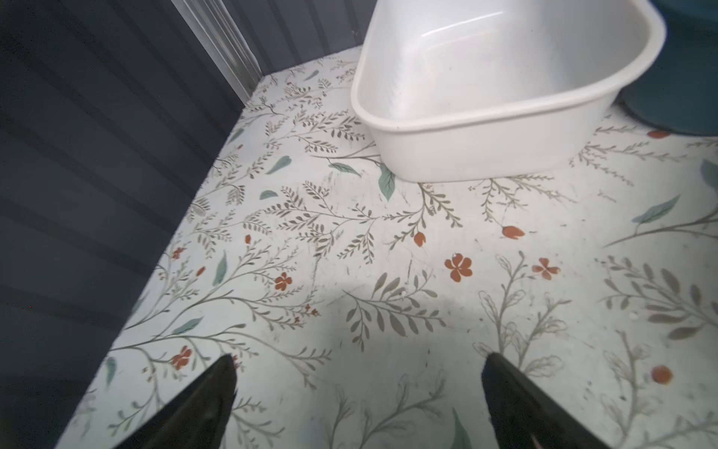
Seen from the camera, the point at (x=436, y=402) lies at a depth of 12.7 centimeters.
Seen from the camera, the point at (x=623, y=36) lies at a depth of 13.7 centimeters.
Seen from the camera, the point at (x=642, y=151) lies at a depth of 15.8 centimeters.
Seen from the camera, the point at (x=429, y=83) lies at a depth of 26.1 centimeters.
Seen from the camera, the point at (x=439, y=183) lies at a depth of 19.5 centimeters.
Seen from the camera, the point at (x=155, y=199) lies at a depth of 31.2 centimeters.
